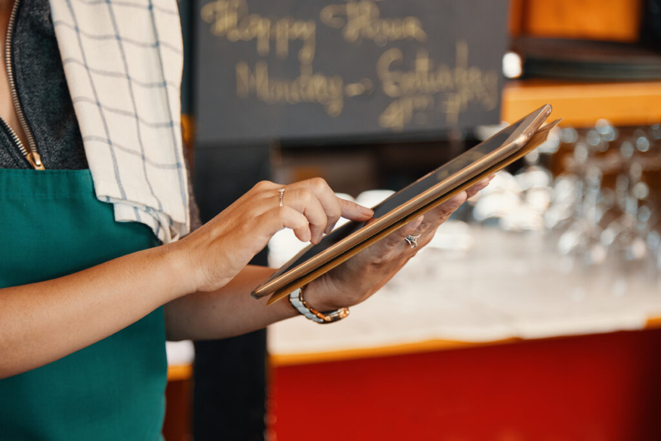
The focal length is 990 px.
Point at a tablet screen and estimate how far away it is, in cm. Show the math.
Pixel: (403, 197)
Edge pixels: (272, 276), (520, 121)
Span in the image = √((520 − 272)² + (276 − 121)²) = 292 px
Actual span ≈ 20.5 cm
Distance from the camera = focal length × actual span / span in the image = 990 × 20.5 / 292 = 69.5 cm
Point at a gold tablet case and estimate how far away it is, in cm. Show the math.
Pixel: (416, 205)
Edge pixels: (257, 297), (558, 120)
Span in the image = √((558 − 257)² + (297 − 120)²) = 349 px
Actual span ≈ 23.4 cm
Distance from the camera = focal length × actual span / span in the image = 990 × 23.4 / 349 = 66.4 cm
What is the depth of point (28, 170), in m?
0.783
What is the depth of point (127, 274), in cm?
70.2
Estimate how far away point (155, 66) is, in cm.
87.0
